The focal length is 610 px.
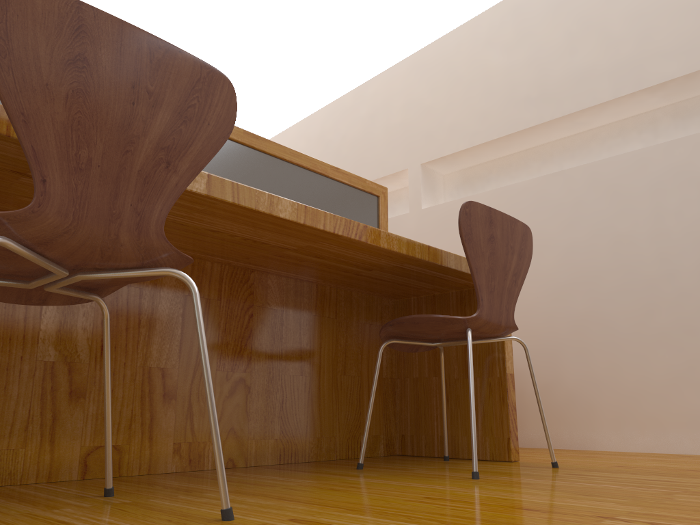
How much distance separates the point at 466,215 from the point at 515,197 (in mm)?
1412

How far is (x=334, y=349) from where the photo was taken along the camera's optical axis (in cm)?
201

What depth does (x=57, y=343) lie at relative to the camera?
4.48ft

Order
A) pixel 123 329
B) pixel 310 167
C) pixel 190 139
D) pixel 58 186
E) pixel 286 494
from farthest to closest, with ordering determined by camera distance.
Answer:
pixel 310 167 → pixel 123 329 → pixel 286 494 → pixel 190 139 → pixel 58 186

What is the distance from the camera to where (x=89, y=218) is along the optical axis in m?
0.82

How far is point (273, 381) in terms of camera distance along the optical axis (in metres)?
1.80

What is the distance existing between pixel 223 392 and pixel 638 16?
7.66ft

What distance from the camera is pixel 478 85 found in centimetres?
314

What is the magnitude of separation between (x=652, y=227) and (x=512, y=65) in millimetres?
1102

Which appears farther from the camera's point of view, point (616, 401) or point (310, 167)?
point (616, 401)

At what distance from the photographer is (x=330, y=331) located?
2.01 metres

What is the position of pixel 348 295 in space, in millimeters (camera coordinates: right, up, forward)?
(-6, -115, 2099)

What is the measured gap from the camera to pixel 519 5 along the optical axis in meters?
3.05

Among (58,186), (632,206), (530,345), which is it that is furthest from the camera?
(530,345)

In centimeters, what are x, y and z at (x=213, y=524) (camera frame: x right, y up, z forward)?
(-18, -35, 82)

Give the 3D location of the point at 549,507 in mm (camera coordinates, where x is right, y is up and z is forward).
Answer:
(320, -392, 970)

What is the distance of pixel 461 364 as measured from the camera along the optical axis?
2.03 meters

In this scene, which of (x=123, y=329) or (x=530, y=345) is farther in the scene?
(x=530, y=345)

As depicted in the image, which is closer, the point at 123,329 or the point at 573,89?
the point at 123,329

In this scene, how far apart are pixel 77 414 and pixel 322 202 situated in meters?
1.09

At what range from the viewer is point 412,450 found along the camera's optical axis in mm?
2103

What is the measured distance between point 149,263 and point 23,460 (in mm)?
680

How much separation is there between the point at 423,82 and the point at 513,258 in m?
1.98
